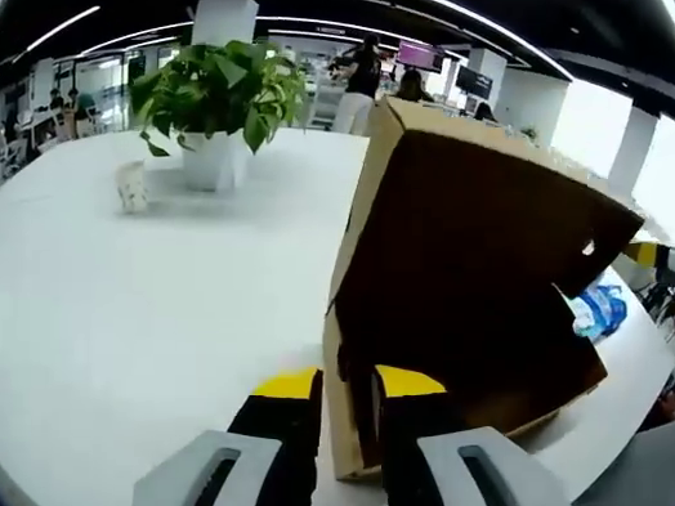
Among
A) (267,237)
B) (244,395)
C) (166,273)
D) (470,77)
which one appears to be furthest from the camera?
(470,77)

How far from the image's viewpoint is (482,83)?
9.556 feet

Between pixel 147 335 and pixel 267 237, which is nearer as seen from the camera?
pixel 147 335

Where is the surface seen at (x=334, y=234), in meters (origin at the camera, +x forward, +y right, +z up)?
(0.447, -0.005, 0.030)

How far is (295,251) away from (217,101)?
276 mm

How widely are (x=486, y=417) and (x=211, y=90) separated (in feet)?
1.868

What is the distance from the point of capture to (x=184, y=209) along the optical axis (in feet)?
1.454

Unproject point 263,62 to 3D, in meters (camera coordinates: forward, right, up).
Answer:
(0.344, -0.122, 0.302)

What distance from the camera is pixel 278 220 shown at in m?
0.455

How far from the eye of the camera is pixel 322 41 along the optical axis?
17.007ft

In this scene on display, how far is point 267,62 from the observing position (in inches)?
16.40

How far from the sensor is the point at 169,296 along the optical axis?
0.954ft

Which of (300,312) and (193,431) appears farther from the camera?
(300,312)

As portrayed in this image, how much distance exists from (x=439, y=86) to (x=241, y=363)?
6.657m

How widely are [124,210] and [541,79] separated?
727.2 cm

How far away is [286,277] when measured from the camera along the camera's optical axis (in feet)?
1.162

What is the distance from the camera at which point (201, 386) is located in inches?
8.52

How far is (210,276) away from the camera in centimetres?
33.1

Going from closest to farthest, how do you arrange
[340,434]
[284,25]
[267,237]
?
1. [340,434]
2. [267,237]
3. [284,25]

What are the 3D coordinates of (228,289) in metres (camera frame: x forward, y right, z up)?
(0.320, -0.137, -0.045)

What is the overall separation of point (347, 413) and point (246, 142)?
380 mm

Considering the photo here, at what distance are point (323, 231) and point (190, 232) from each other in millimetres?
224
